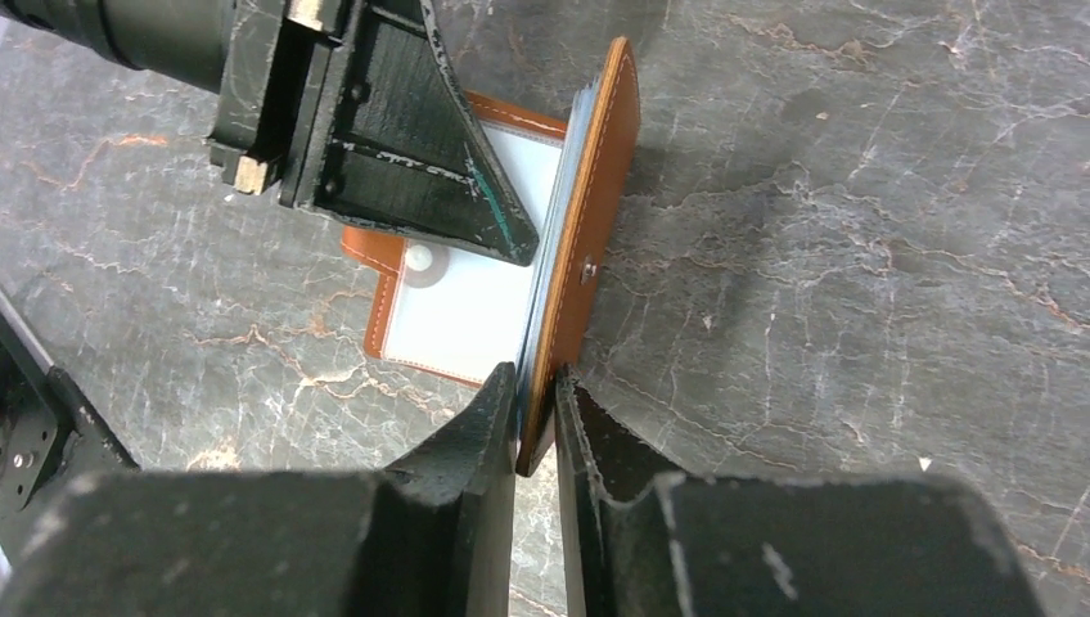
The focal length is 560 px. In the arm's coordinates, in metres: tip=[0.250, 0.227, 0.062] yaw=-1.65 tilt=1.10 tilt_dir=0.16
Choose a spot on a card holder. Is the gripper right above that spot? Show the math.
Card holder: pixel (402, 260)
Going straight down, the gripper lands at: (603, 379)
Error right in the picture ≈ -0.067 m
Error up in the picture ≈ 0.044 m
Picture right, in the arm's axes = (cos(yaw), sin(yaw)) = (cos(-1.65), sin(-1.65)) = (-0.079, -0.997)
Picture up, in the arm's axes = (-sin(yaw), cos(yaw)) = (0.997, -0.079)
Move = error right × picture right + error up × picture up = -0.067 × (-0.079, -0.997) + 0.044 × (0.997, -0.079) = (0.049, 0.063) m
New position = tip + move = (0.250, 0.227) + (0.049, 0.063) = (0.299, 0.290) m
Length of the move = √(0.049² + 0.063²) = 0.080 m
Lined up (within 0.02 m)? 0.080 ≥ 0.02, so no
